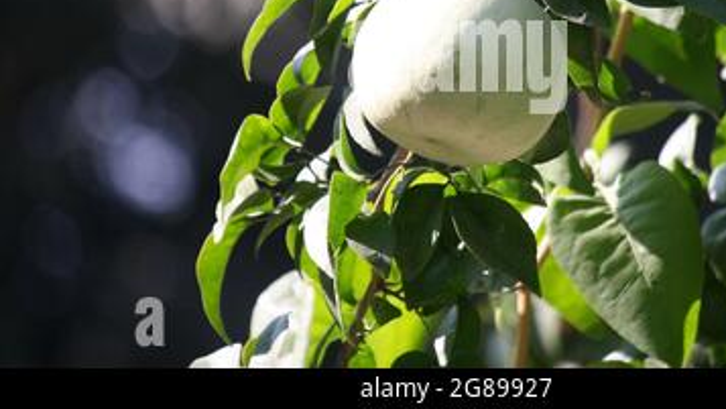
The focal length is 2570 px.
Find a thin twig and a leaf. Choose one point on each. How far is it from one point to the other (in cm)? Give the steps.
Thin twig: at (377, 277), depth ≈ 110.1 cm
Leaf: at (635, 257), depth ≈ 112.7 cm
Difference across the image ≈ 11.3 cm
Depth difference = 112.7 - 110.1 = 2.6 cm
Straight-line distance = √(difference across the image² + depth difference²) = √(11.3² + 2.6²) = 11.6 cm
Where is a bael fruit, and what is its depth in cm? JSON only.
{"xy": [436, 57], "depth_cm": 98.2}
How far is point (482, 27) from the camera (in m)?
0.98
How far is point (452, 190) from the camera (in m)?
1.08
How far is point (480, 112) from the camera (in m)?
0.99
